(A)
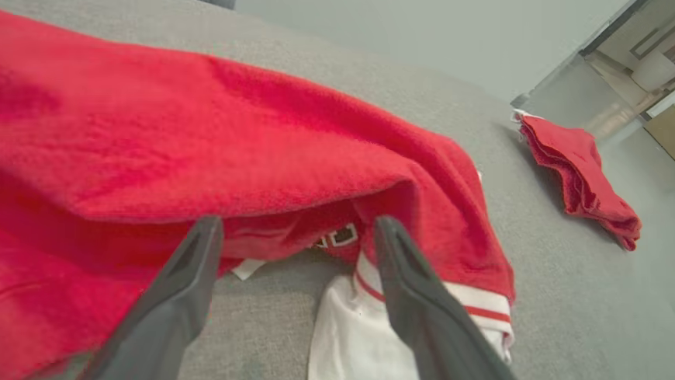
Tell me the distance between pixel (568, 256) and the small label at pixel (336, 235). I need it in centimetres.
They're about 26.7 cm apart.
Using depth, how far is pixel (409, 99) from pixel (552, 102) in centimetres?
That's roughly 215.2 cm.
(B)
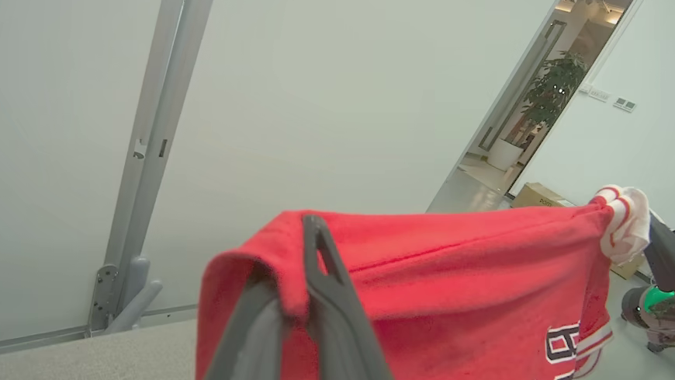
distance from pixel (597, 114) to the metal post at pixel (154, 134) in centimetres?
approx 348.0 cm
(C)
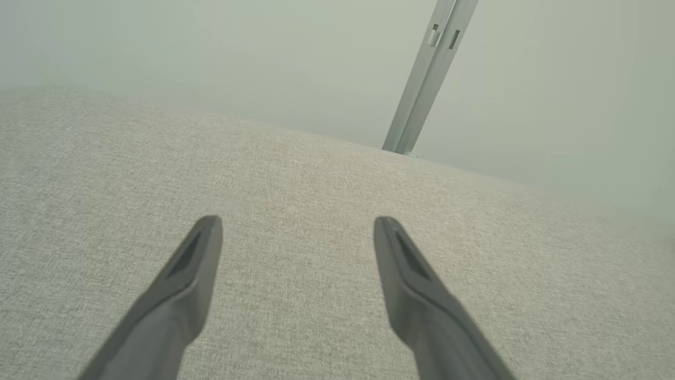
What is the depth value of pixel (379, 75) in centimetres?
69.6 cm.
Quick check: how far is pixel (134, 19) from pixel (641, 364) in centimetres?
About 75.5 cm.
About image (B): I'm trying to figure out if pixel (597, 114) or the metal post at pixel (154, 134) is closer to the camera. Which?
The metal post at pixel (154, 134) is closest.
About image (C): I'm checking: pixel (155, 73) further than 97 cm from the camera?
no
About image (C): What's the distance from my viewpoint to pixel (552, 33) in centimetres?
It's roughly 68.9 cm from the lens.
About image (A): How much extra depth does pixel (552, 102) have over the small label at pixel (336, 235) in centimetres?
Roughly 200.0 cm.
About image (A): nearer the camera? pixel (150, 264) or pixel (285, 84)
Pixel (150, 264) is nearer.
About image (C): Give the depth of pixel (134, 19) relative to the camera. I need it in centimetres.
Roughly 60.1 cm.
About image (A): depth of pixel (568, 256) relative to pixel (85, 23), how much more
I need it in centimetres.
About 15.4 cm further away.
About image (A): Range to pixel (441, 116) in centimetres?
About 38.8 cm from the camera.
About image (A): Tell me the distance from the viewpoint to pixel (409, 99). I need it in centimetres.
Estimated at 37.4 cm.
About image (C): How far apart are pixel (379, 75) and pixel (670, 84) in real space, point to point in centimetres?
About 53.7 cm apart.
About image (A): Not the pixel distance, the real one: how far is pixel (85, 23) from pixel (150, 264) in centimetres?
It comes to 15.9 cm.
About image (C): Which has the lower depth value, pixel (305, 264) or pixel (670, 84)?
The closer one is pixel (305, 264).
